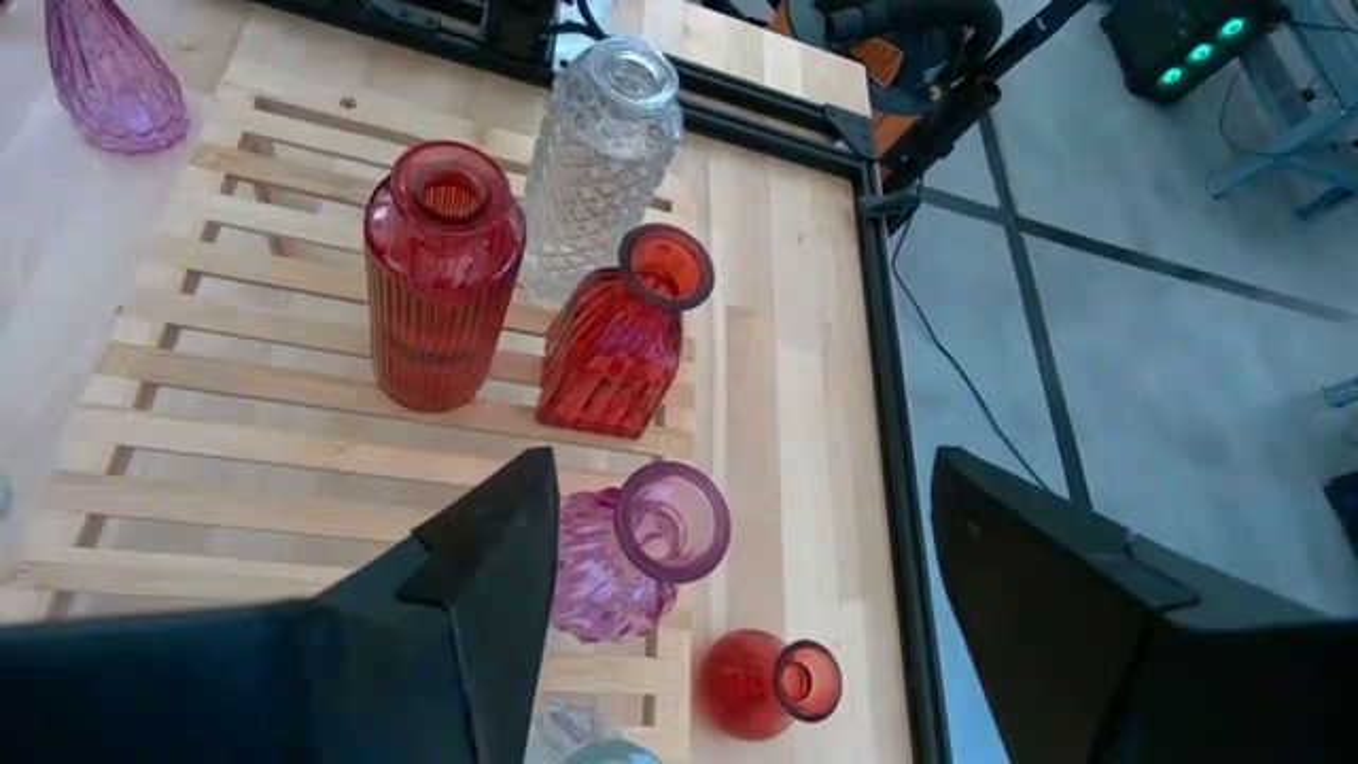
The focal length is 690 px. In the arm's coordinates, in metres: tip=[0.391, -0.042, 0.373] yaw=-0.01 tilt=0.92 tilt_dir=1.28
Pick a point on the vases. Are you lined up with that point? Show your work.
Vases: at (616, 338)
Spot straight below the gripper: (524, 661)
Gap right in the image ≈ 0.012 m
Gap up in the image ≈ 0.113 m
Image right, in the arm's axes = (cos(yaw), sin(yaw)) = (cos(-0.01), sin(-0.01)) = (1.000, -0.010)
Image up, in the arm's axes = (-sin(yaw), cos(yaw)) = (0.010, 1.000)
Move = gap right * image right + gap up * image up = 0.012 * (1.000, -0.010) + 0.113 * (0.010, 1.000) = (0.013, 0.113) m
Target = tip + move = (0.391, -0.042) + (0.013, 0.113) = (0.404, 0.071) m
Distance to move = sqrt(0.013^2 + 0.113^2) = 0.114 m
Lined up (within 0.02 m)? 0.114 >= 0.02, so no
